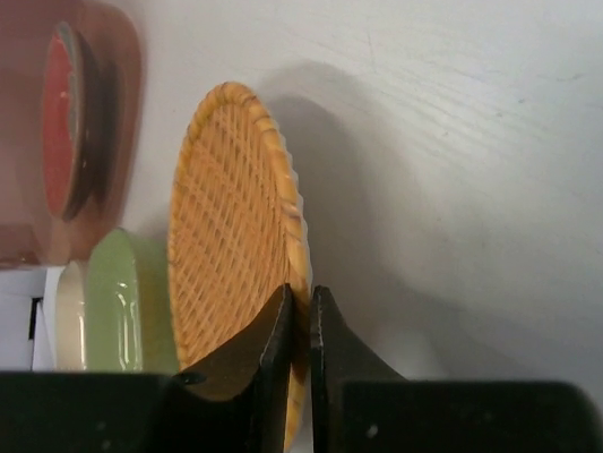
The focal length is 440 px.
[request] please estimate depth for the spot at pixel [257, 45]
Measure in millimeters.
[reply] Close to 258 millimeters.
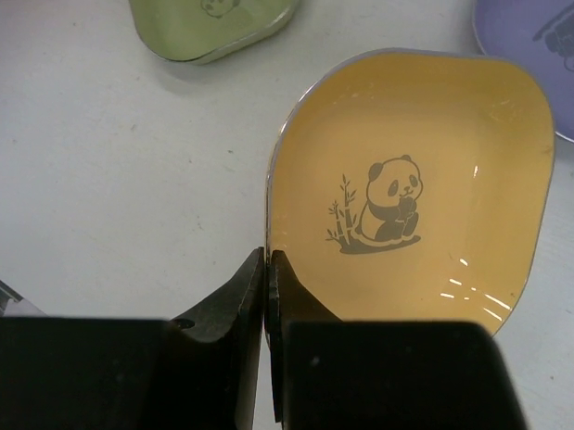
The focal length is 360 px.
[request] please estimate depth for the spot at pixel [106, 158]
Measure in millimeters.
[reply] Close to 335 millimeters.
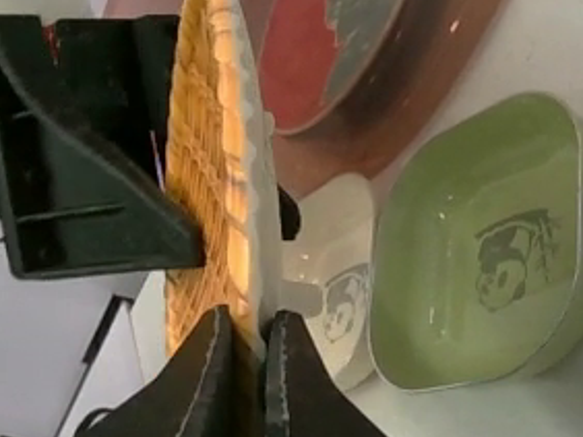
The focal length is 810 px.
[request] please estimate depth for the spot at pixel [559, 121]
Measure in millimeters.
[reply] Close to 383 millimeters.
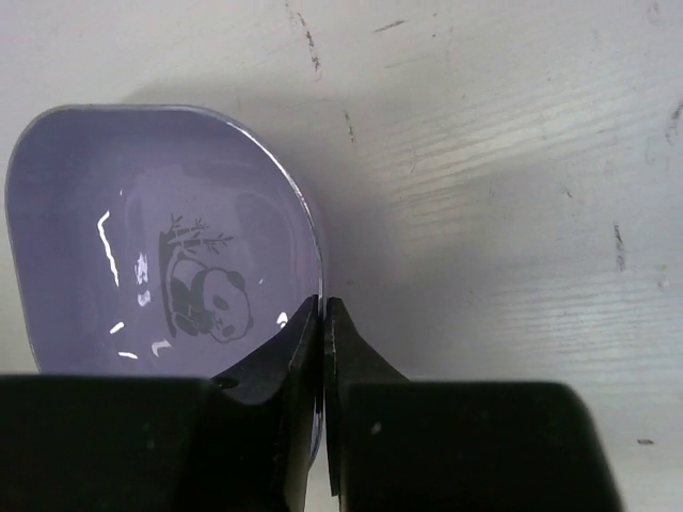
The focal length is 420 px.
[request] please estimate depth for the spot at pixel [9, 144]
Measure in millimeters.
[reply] Close to 240 millimeters.
